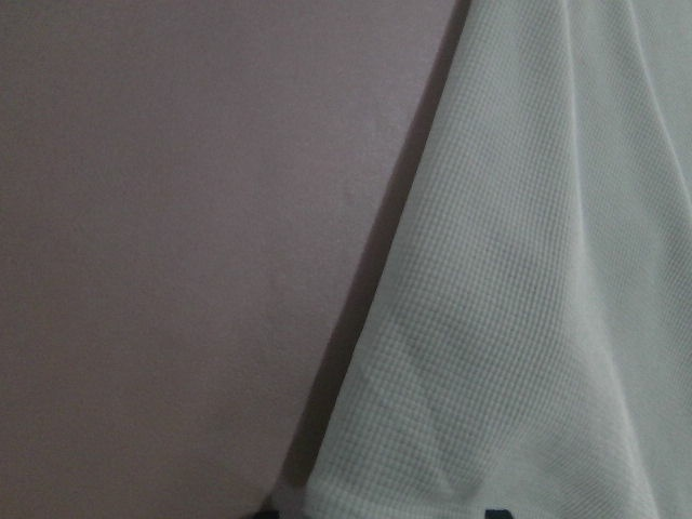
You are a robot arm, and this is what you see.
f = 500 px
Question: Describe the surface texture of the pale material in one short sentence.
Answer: It has a fine, waffle-like grid texture.

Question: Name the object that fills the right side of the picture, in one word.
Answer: Cloth

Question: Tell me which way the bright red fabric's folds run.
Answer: The fabric is pale grey-green, not bright red; its folds run roughly top to bottom.

Question: Between the surface at (11, 85) and the cloth at pixel (519, 271), which is further from where the shot was taken? Answer in a sentence.
Answer: Looking at the cloth at pixel (519, 271) and the surface at (11, 85), the one further back is the cloth at pixel (519, 271).

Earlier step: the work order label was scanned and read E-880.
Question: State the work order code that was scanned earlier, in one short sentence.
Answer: The scanned work order code was E-880.

